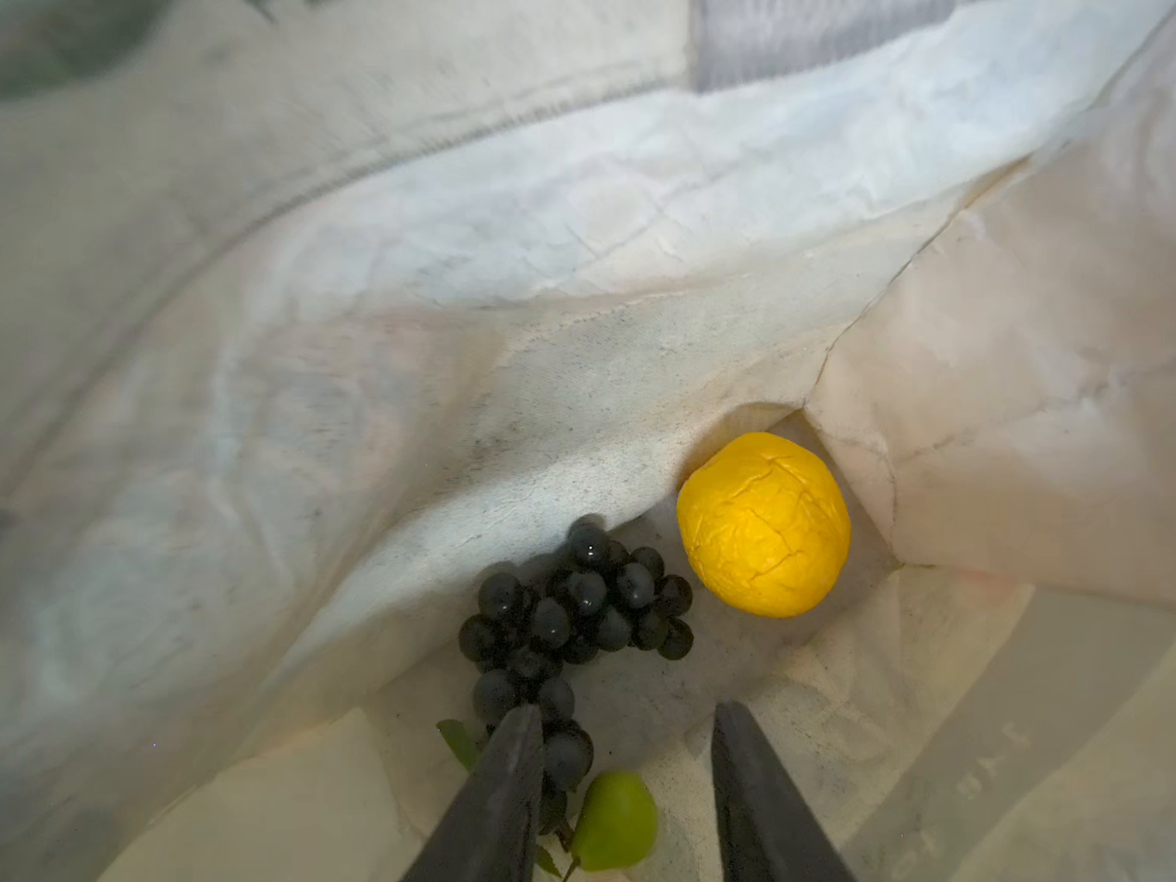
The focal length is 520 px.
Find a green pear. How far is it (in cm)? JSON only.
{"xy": [615, 822], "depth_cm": 21.5}
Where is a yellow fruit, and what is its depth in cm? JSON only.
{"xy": [764, 524], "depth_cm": 20.1}
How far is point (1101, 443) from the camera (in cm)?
13.5
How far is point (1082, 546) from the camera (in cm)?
15.7
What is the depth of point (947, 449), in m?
0.193
